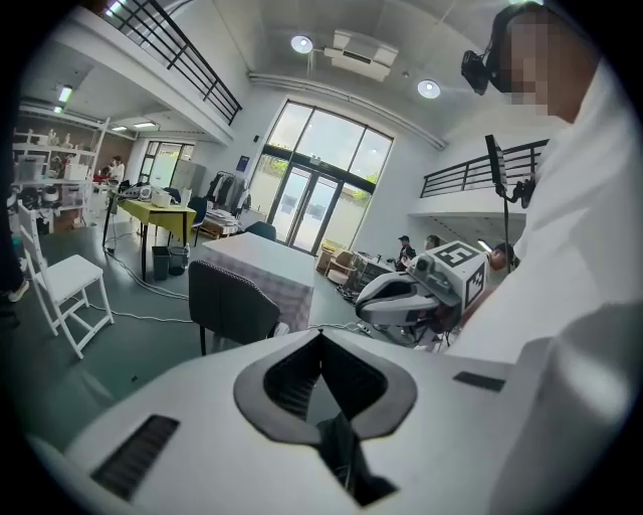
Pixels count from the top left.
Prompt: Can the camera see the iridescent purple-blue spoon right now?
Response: no

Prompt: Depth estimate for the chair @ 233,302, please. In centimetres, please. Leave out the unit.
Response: 52

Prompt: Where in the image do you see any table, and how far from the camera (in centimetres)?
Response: 266,262, 89 centimeters

